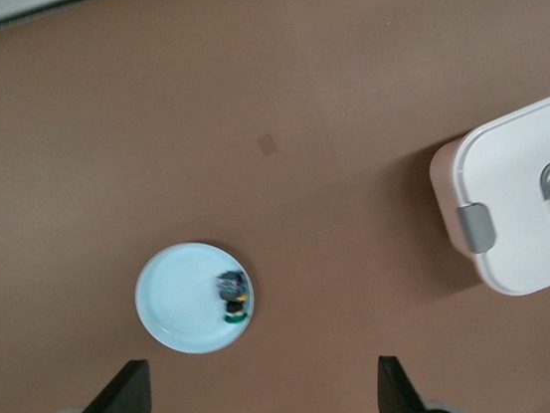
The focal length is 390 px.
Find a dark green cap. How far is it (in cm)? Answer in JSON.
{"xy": [235, 318], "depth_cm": 61.6}
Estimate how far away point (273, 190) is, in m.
0.616
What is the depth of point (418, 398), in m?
0.117
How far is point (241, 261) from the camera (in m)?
0.631
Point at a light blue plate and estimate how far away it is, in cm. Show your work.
Location: (177, 296)
Opposite edges: (134, 298), (254, 298)
Apparent size = 254 - 134 = 120 px
Physical size ≈ 19.0 cm
Depth = focal length * physical size / apparent size = 390 * 19.0 / 120 = 61.8 cm
